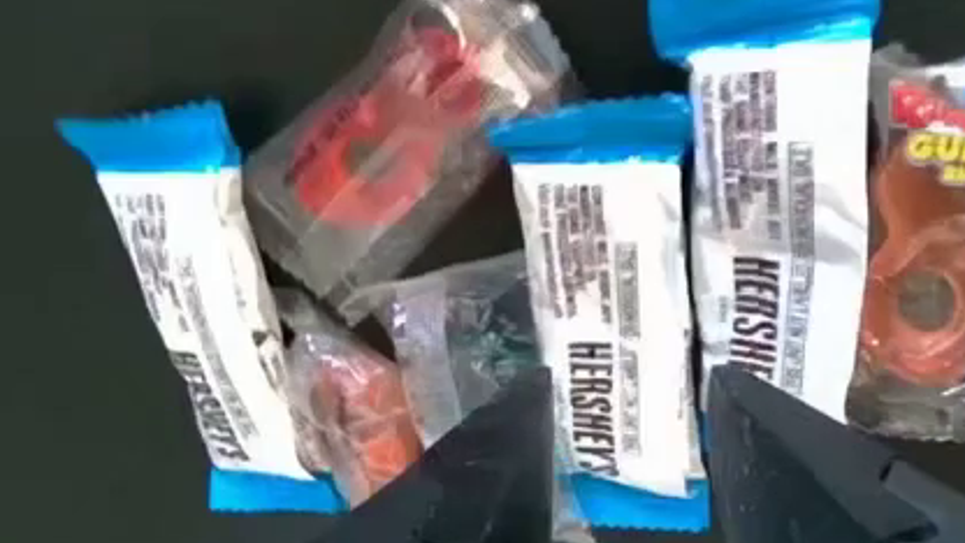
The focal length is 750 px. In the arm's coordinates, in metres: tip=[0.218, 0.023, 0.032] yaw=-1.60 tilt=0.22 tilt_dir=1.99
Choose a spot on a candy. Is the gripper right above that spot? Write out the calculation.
Candy: at (601, 291)
Spot straight below the gripper: (655, 328)
Error right in the image ≈ -0.009 m
Error up in the image ≈ 0.006 m
Image right, in the arm's axes = (cos(yaw), sin(yaw)) = (cos(-1.60), sin(-1.60)) = (-0.029, -1.000)
Image up, in the arm's axes = (-sin(yaw), cos(yaw)) = (1.000, -0.029)
Move = error right × image right + error up × image up = -0.009 × (-0.029, -1.000) + 0.006 × (1.000, -0.029) = (0.006, 0.009) m
Target = tip + move = (0.218, 0.023) + (0.006, 0.009) = (0.224, 0.032) m
Length of the move = √(0.006² + 0.009²) = 0.011 m
Lined up (within 0.02 m)? 0.011 < 0.02, so yes
